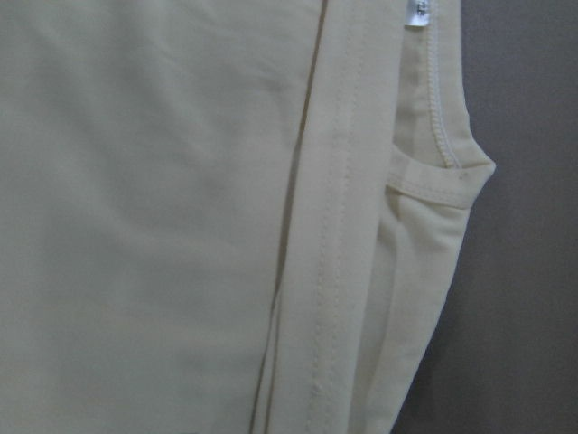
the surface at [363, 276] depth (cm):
16.4
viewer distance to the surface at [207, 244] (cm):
16.6
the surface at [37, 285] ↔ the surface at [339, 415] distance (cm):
12.3
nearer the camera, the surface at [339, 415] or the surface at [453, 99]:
surface at [339, 415]
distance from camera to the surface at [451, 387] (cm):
16.6
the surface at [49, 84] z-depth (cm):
17.3
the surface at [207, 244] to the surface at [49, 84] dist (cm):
9.4
